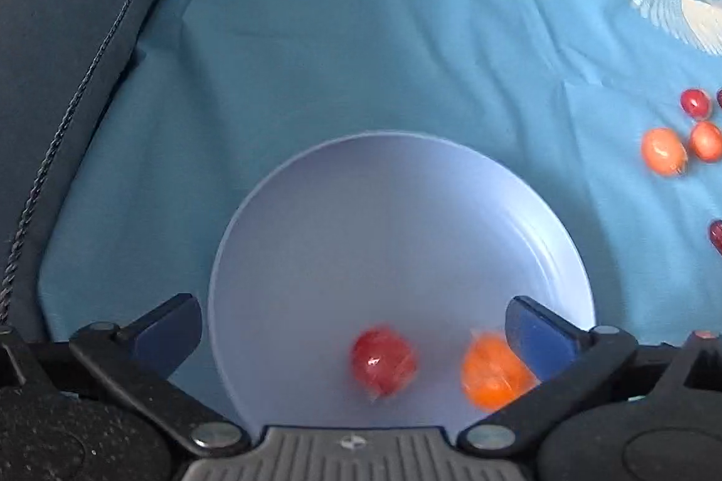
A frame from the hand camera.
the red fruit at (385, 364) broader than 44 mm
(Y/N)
N
